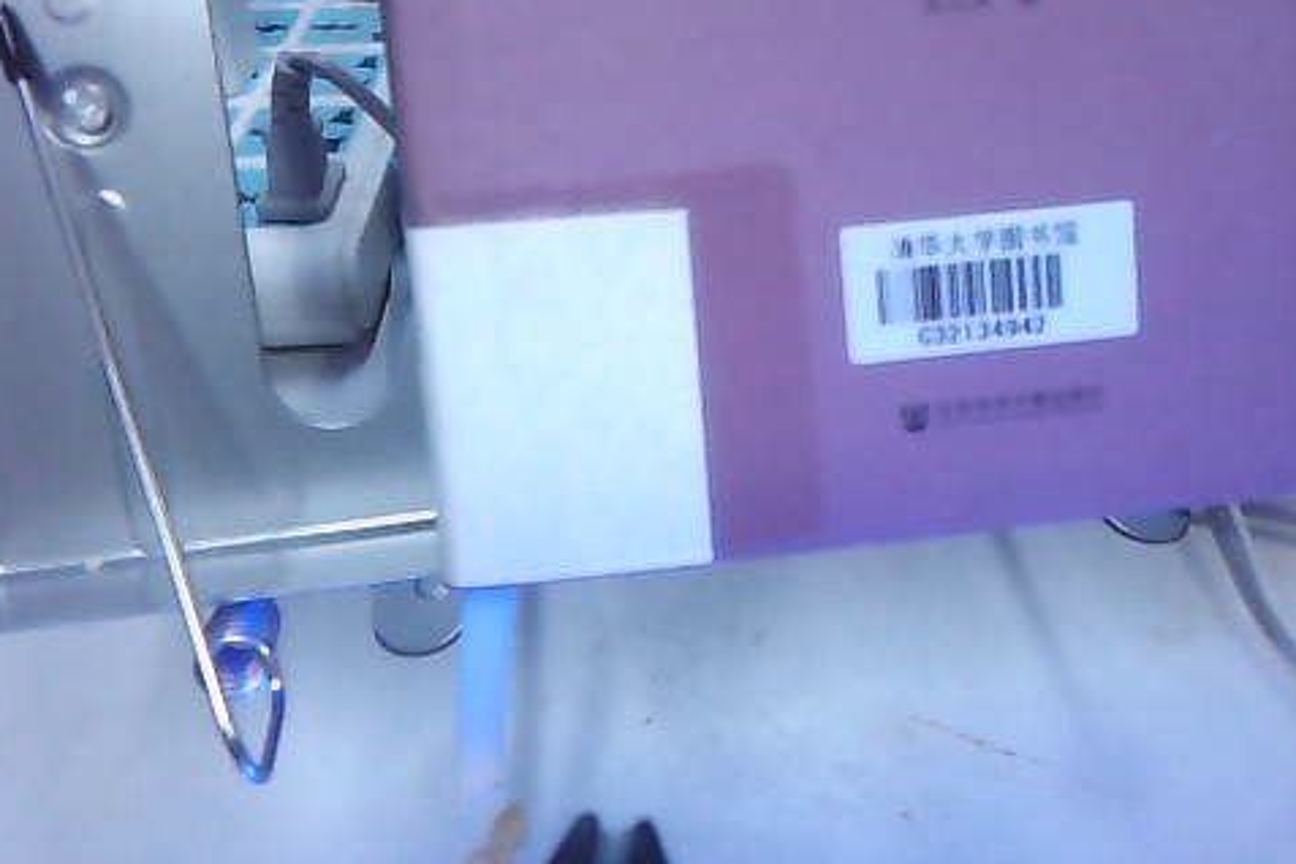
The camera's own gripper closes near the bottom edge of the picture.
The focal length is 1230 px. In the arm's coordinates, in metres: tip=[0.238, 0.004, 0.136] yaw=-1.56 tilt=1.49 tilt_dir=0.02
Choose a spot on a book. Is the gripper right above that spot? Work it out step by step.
Book: pixel (930, 99)
Spot straight below the gripper: below the image
Gap right in the image ≈ 0.034 m
Gap up in the image ≈ 0.090 m
Image right, in the arm's axes = (cos(yaw), sin(yaw)) = (cos(-1.56), sin(-1.56)) = (0.011, -1.000)
Image up, in the arm's axes = (-sin(yaw), cos(yaw)) = (1.000, 0.011)
Move = gap right × image right + gap up × image up = 0.034 × (0.011, -1.000) + 0.090 × (1.000, 0.011) = (0.090, -0.033) m
Goal = tip + move = (0.238, 0.004) + (0.090, -0.033) = (0.328, -0.029) m
Length of the move = √(0.090² + (-0.033)²) = 0.096 m
Lined up (within 0.02 m)? 0.096 ≥ 0.02, so no
